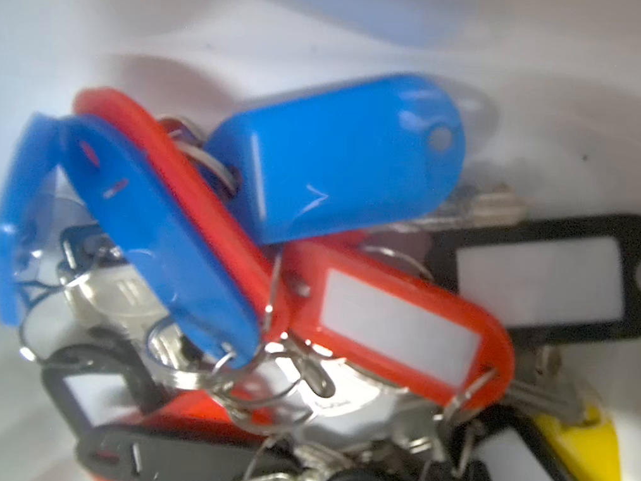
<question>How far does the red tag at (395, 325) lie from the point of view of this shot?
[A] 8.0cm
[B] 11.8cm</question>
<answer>A</answer>
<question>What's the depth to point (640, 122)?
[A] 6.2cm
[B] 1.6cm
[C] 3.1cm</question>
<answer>A</answer>
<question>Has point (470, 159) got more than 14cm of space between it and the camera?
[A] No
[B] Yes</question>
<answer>A</answer>
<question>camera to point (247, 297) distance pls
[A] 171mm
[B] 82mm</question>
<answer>B</answer>
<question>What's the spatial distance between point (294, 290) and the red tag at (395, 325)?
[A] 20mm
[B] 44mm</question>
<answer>A</answer>
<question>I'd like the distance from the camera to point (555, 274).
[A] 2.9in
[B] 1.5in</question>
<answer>A</answer>
